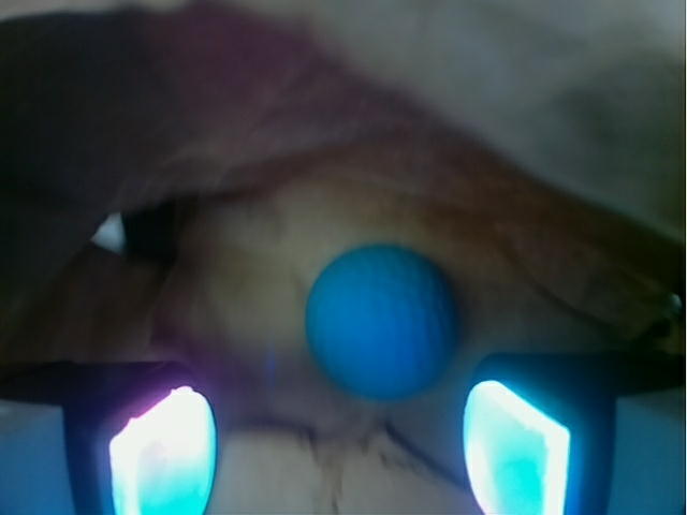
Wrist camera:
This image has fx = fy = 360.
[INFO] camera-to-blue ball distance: 0.087 metres
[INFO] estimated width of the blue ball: 0.040 metres
